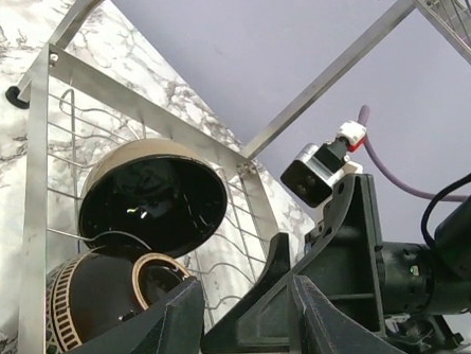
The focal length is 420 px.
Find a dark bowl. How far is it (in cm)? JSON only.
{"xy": [150, 190], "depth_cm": 32.4}
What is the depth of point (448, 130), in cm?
75.8
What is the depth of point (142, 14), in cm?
74.8
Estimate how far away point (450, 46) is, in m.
0.693
